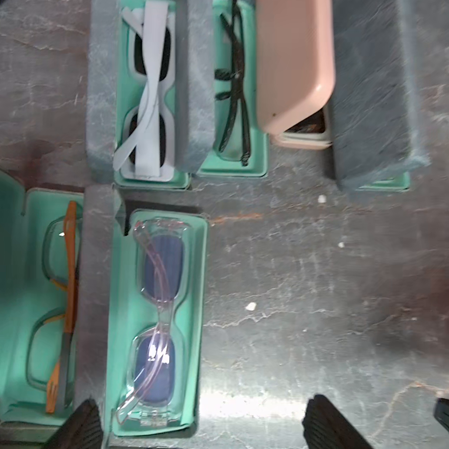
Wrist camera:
The lid at [296, 59] lies to the gripper's right.
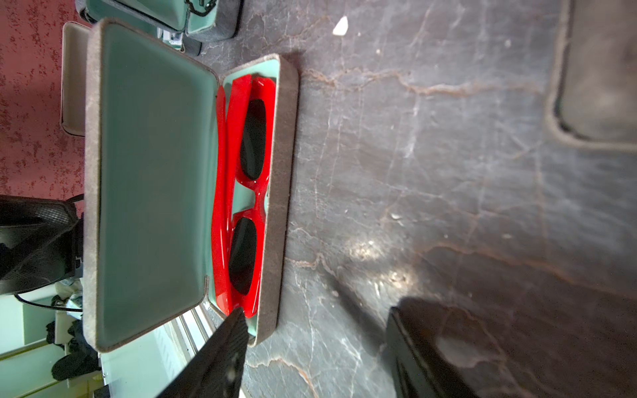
The lid at [151, 92] lies to the gripper's left.
